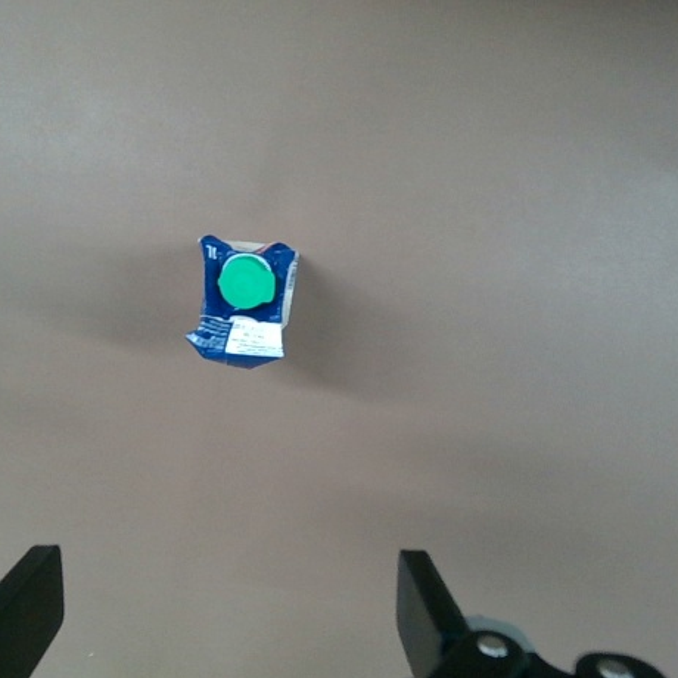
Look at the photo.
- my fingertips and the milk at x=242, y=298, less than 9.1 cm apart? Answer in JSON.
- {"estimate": false}
